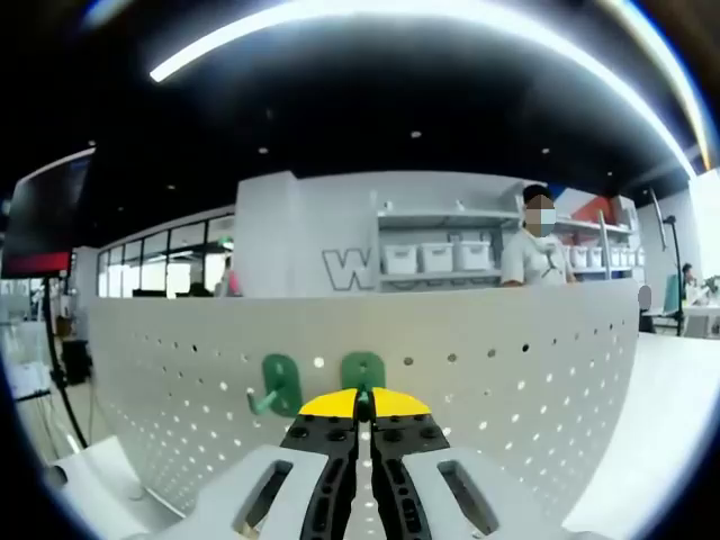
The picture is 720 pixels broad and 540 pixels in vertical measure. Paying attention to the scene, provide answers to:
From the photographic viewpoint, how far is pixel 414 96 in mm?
1648

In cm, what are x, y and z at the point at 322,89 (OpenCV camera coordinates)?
(-36.0, -162.7, 155.4)

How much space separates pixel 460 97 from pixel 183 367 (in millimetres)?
2485

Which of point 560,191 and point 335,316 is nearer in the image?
point 335,316

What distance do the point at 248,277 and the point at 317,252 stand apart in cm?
87.0

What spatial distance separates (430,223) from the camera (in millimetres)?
2315

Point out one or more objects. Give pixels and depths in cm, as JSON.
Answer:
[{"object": "plate", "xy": [506, 371], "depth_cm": 12.2}, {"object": "standing person", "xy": [540, 253], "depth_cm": 106.8}, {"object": "green hook", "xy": [365, 369], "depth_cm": 12.8}]

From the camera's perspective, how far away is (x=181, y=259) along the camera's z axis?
332.2 cm

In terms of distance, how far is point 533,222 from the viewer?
1.06 metres

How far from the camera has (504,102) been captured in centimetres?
153.4

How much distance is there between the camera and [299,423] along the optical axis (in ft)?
0.23

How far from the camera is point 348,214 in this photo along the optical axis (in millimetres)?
2713

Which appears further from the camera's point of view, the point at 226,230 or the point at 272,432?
the point at 226,230

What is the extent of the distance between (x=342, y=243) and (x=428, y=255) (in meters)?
1.07

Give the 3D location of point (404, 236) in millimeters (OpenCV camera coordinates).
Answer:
(437, -450, 2539)

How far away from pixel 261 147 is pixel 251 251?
1.20 m

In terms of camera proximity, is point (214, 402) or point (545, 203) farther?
point (545, 203)

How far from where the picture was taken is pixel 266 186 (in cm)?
260.2
